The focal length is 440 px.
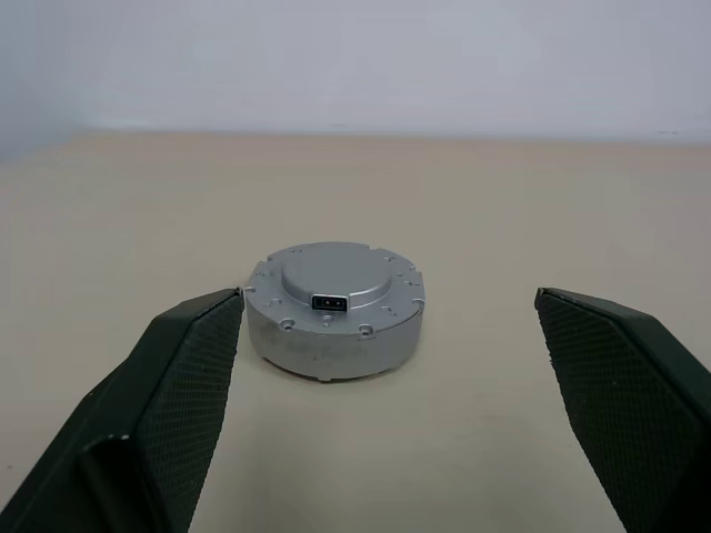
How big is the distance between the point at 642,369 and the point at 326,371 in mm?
146

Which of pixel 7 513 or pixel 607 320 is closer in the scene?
pixel 7 513

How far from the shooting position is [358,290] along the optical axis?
19.9 cm

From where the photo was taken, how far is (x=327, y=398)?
0.20 m

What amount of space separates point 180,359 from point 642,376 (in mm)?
71

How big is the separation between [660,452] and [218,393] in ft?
0.24

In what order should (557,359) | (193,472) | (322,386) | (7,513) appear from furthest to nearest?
(322,386), (557,359), (193,472), (7,513)

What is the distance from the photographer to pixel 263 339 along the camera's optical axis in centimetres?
19.9

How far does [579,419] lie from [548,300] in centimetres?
2.6

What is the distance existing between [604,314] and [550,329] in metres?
0.02

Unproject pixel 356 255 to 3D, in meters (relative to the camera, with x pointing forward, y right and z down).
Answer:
(0.228, 0.001, -0.007)

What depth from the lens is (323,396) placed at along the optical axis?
196mm

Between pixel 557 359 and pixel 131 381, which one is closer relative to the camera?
pixel 131 381

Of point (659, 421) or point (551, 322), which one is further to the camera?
point (551, 322)

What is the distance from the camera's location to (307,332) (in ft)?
0.61

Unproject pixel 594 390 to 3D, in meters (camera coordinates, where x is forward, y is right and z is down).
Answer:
(0.078, 0.044, 0.022)

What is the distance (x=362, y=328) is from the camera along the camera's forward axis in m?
0.19

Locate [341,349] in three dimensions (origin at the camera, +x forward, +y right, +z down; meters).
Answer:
(0.191, -0.006, 0.036)

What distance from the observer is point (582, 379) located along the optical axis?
0.08 m

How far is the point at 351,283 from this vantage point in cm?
20.4

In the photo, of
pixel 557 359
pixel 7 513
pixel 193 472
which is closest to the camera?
pixel 7 513

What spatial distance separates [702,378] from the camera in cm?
6.1

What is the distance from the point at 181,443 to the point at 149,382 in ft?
0.04
